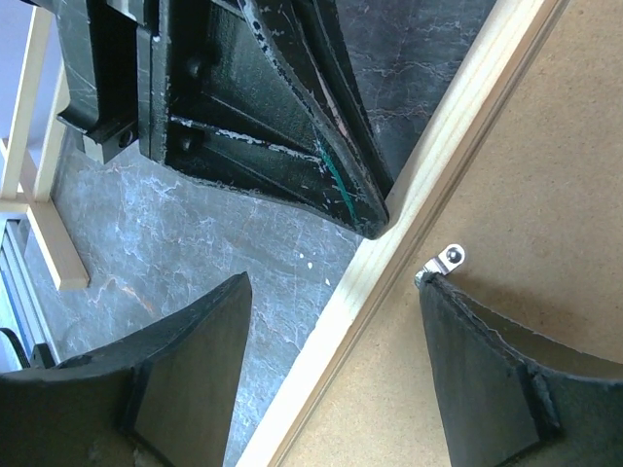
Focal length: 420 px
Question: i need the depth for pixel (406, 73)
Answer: 6.7 in.

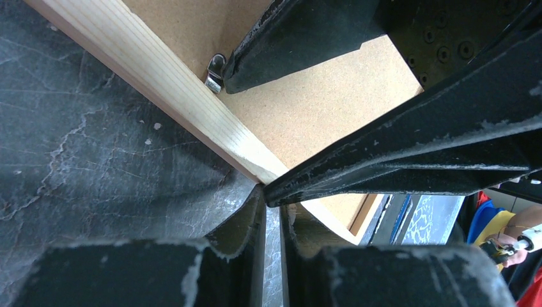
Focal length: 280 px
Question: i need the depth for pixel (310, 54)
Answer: 4.6 in.

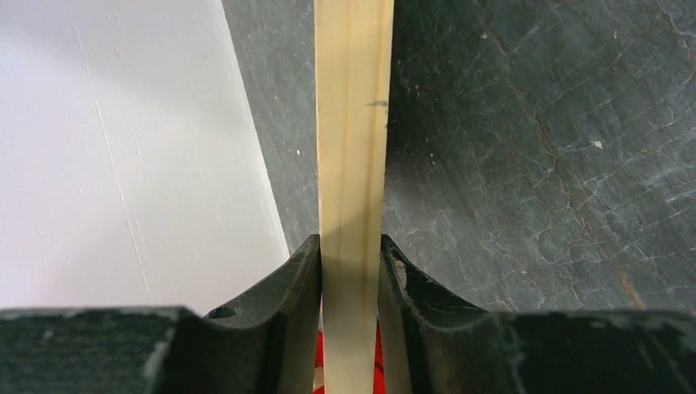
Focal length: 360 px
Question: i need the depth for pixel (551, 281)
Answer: 9.8 in.

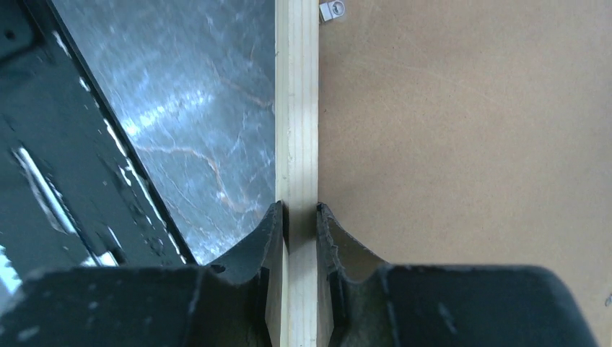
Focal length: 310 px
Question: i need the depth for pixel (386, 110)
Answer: 9.8 in.

